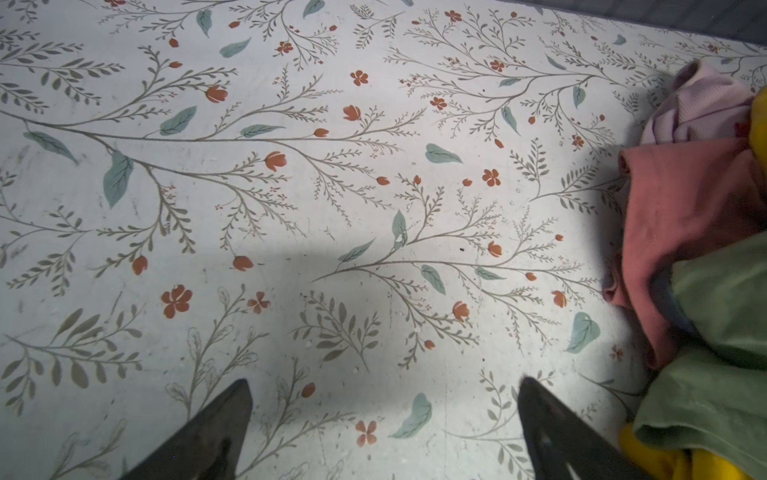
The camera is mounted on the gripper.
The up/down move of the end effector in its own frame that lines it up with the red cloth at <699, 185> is 4 centimeters up.
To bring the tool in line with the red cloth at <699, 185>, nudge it right.
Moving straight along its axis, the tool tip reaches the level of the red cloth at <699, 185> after 11 centimeters.
